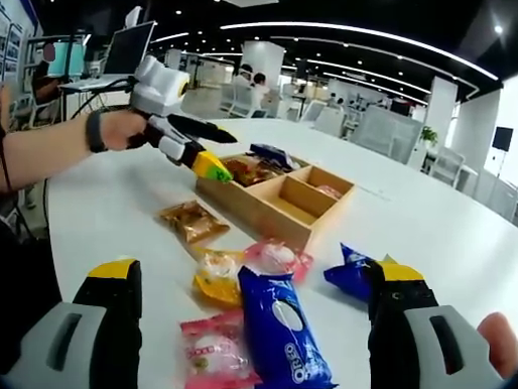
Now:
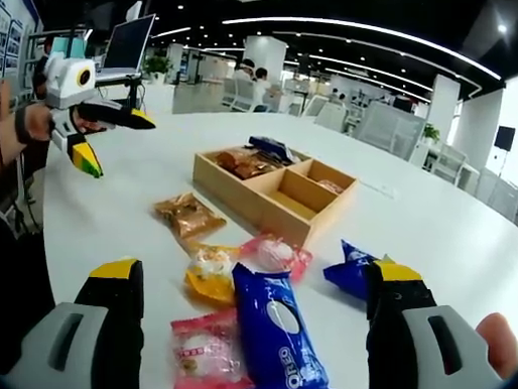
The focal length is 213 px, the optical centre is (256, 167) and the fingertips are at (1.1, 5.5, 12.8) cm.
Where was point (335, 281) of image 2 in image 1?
[335, 282]
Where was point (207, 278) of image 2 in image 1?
[214, 281]
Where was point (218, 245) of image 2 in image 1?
[224, 250]
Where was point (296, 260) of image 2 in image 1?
[298, 263]
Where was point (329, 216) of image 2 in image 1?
[328, 220]
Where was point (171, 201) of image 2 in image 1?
[176, 207]
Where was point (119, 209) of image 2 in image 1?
[125, 215]
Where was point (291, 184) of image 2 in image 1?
[292, 191]
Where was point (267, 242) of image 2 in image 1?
[270, 246]
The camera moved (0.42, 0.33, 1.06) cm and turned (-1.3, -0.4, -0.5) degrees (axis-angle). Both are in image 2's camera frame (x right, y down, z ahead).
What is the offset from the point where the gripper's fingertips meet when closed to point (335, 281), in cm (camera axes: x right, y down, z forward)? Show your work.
Match in image 1: (335, 282)
Lens distortion: too large to triangulate
Depth by eye ≈ 17.5 cm
Right of the camera ≈ 7.7 cm
Down from the camera ≈ 11.1 cm
From the fingertips = (right, down, depth) − fingertips = (7.7, 11.1, 17.5) − (1.1, 5.5, 12.8) = (6.6, 5.6, 4.7) cm
Is that point where the fingertips would close? no
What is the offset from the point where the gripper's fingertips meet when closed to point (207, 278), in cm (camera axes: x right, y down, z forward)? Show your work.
Match in image 1: (214, 281)
Lens distortion: too large to triangulate
Depth by eye ≈ 15.6 cm
Right of the camera ≈ -4.1 cm
Down from the camera ≈ 9.2 cm
From the fingertips = (right, down, depth) − fingertips = (-4.1, 9.2, 15.6) − (1.1, 5.5, 12.8) = (-5.2, 3.7, 2.8) cm
Is that point where the fingertips would close? no
